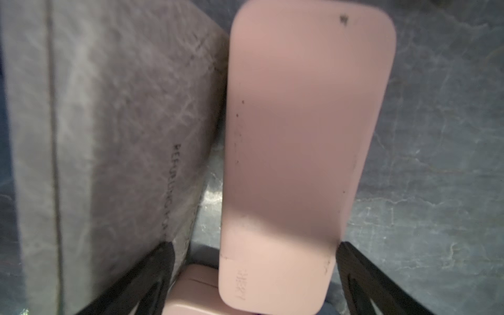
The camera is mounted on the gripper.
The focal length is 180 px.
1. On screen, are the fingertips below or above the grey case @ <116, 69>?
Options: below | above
below
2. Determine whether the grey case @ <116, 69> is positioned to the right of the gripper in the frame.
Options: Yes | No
No
